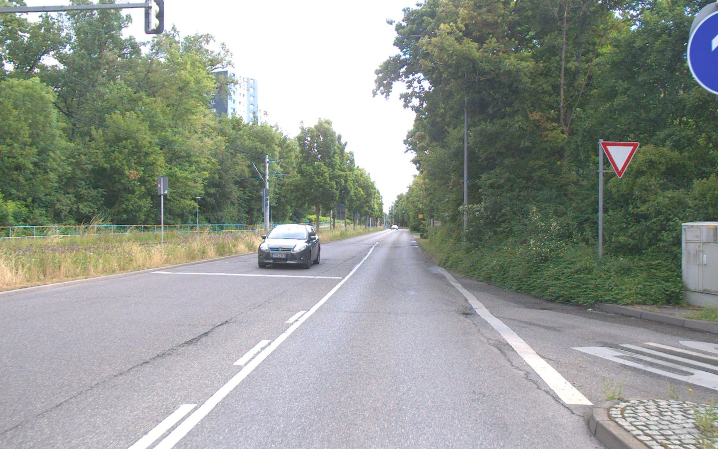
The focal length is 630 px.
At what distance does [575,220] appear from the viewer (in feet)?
46.0

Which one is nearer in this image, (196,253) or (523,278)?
(523,278)

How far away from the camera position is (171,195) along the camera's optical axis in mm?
60756

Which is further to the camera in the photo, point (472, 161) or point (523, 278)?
point (472, 161)

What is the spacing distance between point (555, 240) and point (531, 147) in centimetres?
579

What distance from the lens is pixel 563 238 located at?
16.3 metres

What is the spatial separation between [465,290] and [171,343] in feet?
30.6

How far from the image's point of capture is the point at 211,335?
29.0ft

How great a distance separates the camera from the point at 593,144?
15.7 m

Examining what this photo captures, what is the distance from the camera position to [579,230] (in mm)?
15975

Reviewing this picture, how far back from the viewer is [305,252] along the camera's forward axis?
70.9 feet

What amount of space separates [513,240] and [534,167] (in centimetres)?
327

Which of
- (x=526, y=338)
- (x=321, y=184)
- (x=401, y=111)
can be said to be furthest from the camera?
(x=321, y=184)

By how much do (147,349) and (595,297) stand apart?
8.59 metres

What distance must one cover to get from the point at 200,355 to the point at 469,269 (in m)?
13.9

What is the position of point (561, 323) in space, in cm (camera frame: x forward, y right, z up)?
(1051, 336, -156)

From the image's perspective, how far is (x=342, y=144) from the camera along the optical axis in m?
70.0

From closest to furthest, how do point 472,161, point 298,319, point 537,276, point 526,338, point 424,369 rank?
point 424,369 < point 526,338 < point 298,319 < point 537,276 < point 472,161

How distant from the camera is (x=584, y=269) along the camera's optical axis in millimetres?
12945

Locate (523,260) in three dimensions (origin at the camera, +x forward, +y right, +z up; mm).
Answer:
(15757, 4105, -853)

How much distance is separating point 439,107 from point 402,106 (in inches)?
142

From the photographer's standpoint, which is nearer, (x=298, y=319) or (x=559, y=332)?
(x=559, y=332)

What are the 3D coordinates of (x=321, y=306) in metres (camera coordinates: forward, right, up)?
(12.29, -0.72, -1.51)
